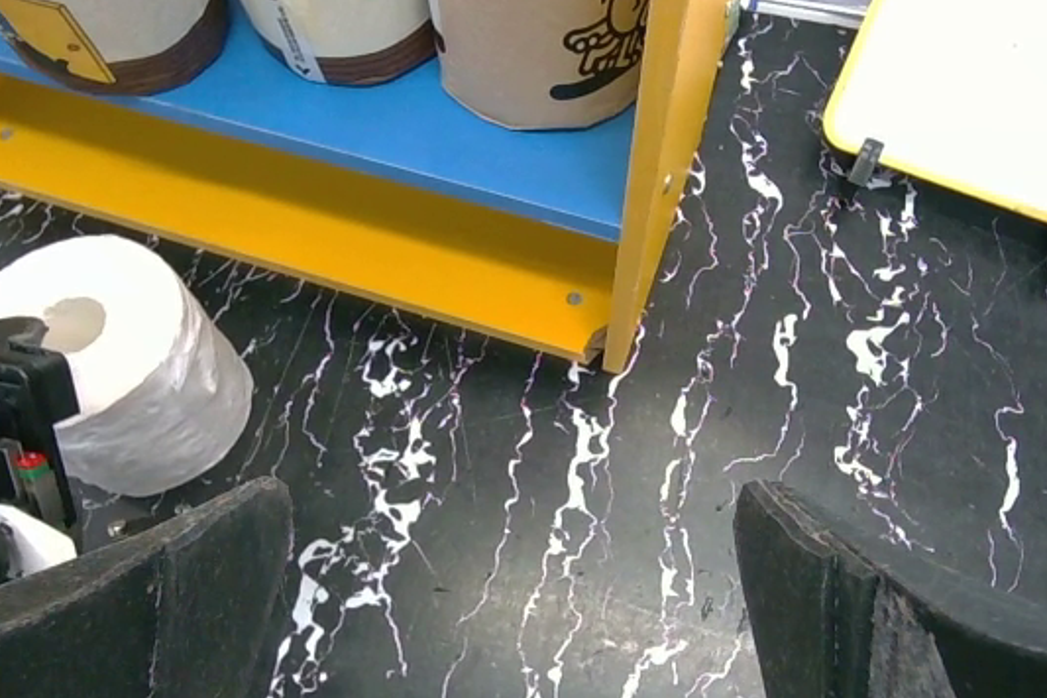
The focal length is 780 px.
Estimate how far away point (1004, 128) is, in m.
0.494
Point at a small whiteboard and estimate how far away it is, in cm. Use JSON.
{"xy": [1012, 73], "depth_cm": 48.9}
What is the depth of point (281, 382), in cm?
47.6
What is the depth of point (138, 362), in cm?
36.9
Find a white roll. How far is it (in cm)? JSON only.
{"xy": [162, 380], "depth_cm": 37.5}
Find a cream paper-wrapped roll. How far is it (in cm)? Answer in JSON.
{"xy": [112, 10], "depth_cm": 32.4}
